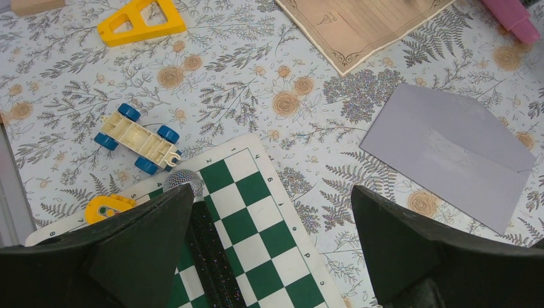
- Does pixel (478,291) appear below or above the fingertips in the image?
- below
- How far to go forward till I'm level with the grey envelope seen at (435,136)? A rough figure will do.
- ~20 centimeters
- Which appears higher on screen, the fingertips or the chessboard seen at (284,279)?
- the fingertips
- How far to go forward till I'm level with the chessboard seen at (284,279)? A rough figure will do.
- ~2 centimeters
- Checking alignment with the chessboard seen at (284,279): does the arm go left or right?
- right
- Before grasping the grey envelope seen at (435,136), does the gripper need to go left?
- no
